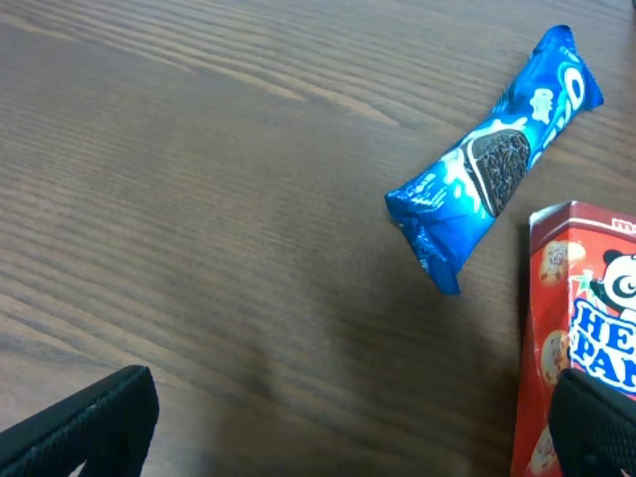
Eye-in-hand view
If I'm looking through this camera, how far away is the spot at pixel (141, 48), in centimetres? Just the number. 29.4
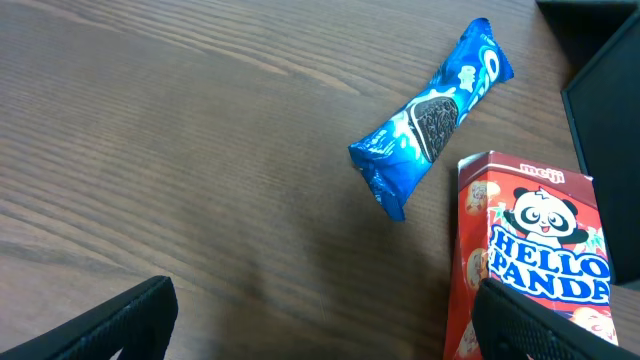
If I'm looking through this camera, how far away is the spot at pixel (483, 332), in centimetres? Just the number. 9.0
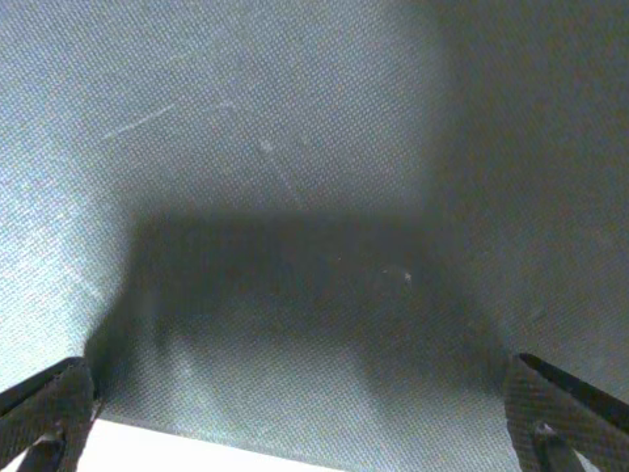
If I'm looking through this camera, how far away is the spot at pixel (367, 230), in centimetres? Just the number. 10.1
